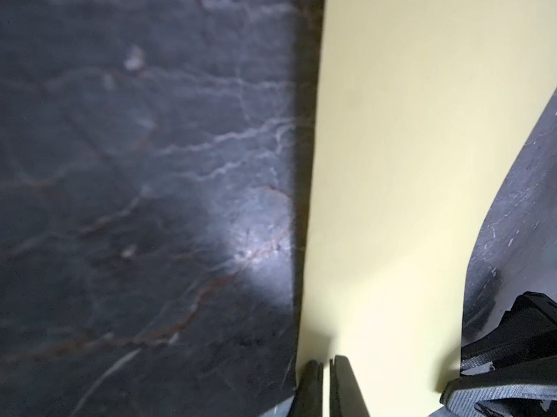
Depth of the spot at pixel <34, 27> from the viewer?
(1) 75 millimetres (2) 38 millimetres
(2)
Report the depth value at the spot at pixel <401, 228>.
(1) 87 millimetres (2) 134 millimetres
(1)
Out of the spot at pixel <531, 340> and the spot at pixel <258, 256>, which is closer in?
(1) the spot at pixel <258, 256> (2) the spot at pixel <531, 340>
(1)
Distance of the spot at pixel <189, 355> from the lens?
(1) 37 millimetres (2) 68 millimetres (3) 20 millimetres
(2)
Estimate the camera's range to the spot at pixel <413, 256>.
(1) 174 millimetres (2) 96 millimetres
(2)
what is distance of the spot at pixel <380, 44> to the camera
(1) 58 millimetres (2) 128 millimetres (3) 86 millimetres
(1)
